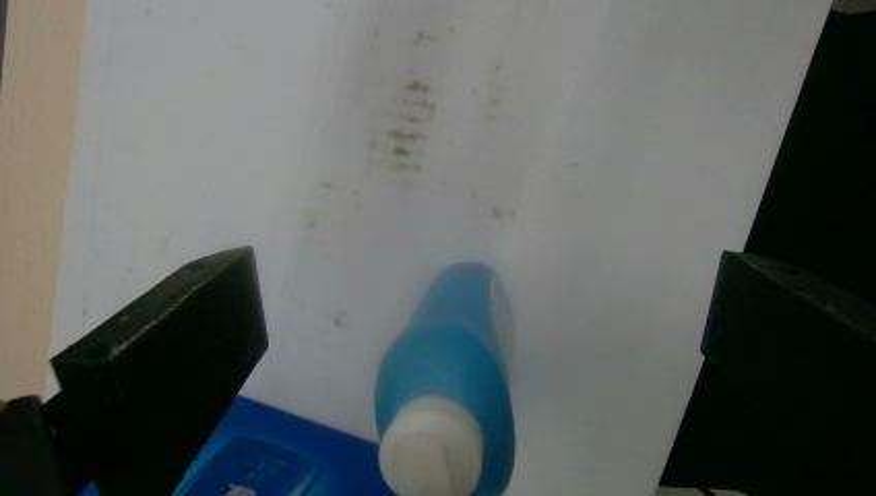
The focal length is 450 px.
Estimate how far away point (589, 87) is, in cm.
29.5
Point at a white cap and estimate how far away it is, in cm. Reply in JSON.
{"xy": [432, 439], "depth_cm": 13.6}
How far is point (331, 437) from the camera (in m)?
0.34
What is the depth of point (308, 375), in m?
0.35
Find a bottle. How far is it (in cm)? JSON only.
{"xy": [443, 399], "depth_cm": 14.6}
